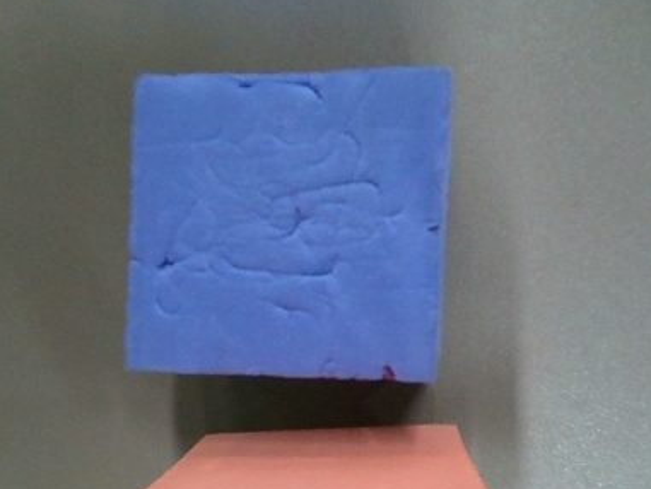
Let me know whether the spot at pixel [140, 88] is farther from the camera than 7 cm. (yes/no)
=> Yes
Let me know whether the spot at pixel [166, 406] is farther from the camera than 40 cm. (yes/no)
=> No
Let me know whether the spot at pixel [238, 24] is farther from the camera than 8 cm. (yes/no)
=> Yes
